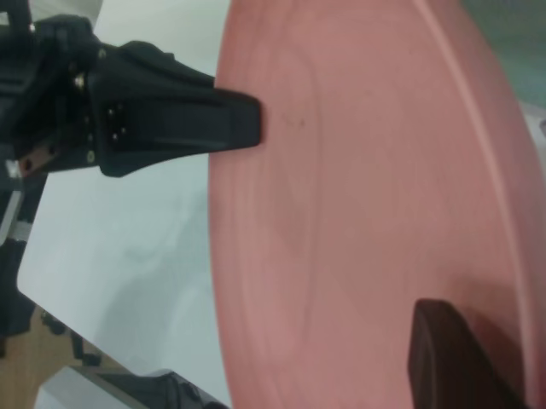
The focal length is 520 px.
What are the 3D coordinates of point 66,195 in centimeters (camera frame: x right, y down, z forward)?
(-28.5, -1.9, 73.6)

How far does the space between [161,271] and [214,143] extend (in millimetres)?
305

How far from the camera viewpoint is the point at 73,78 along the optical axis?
0.25m

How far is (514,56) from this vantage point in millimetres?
269

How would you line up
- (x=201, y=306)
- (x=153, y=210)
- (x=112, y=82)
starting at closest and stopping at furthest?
1. (x=112, y=82)
2. (x=201, y=306)
3. (x=153, y=210)

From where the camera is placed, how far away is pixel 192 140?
262mm

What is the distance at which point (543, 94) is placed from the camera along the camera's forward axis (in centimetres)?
29.0

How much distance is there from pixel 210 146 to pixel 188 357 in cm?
27.9

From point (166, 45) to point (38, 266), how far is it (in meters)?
0.36

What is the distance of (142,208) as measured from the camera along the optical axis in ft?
1.94

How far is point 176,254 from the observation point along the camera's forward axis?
528mm

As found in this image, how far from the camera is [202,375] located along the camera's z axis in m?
0.46

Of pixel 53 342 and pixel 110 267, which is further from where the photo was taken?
pixel 53 342

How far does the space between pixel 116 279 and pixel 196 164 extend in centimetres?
17.1

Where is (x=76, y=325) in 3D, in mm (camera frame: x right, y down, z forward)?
(-232, 141, 633)

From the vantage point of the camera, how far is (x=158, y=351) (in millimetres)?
514

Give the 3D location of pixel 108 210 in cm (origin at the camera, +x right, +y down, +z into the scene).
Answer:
(-19.8, 0.2, 64.5)

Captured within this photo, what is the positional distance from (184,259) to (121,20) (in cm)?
41.3

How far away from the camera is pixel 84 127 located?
0.26 metres

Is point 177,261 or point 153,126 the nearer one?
point 153,126

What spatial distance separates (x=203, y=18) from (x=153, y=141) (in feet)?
1.23

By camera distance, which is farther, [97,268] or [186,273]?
[97,268]

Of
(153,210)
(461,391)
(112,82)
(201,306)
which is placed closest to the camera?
(461,391)
